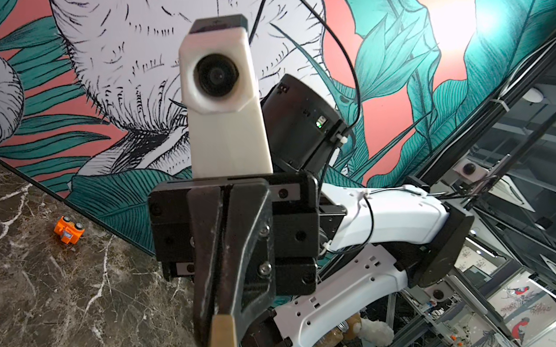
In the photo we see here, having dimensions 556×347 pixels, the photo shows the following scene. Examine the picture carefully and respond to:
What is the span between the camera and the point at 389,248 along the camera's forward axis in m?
0.453

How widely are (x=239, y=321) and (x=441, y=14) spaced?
745 millimetres

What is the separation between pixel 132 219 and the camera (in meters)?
0.647

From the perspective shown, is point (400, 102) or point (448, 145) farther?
point (448, 145)

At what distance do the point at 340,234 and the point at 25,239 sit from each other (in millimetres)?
455

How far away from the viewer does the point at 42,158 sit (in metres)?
0.556

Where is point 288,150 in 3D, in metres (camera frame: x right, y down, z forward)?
(0.006, -0.016, 0.244)

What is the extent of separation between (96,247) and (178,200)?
44.3 centimetres

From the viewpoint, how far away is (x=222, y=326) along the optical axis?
0.287 ft

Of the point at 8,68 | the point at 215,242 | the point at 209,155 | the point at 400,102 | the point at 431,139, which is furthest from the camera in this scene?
the point at 431,139

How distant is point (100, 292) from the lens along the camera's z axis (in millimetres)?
424

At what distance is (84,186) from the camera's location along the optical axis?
59.6 centimetres

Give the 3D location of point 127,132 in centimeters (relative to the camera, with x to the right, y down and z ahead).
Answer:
(-31.8, -8.1, 59.1)

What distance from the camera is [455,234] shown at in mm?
409

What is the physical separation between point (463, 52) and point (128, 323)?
32.33 inches

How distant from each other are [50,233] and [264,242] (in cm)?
46.7

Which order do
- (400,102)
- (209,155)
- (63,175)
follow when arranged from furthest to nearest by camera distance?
(400,102), (63,175), (209,155)

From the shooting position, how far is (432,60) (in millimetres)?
719

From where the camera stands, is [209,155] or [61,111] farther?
[61,111]

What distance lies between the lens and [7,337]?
0.910 ft

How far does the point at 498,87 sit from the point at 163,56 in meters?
0.734

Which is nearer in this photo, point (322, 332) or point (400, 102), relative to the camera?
point (322, 332)

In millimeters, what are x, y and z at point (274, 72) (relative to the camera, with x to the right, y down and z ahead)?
(-15, -190, 632)
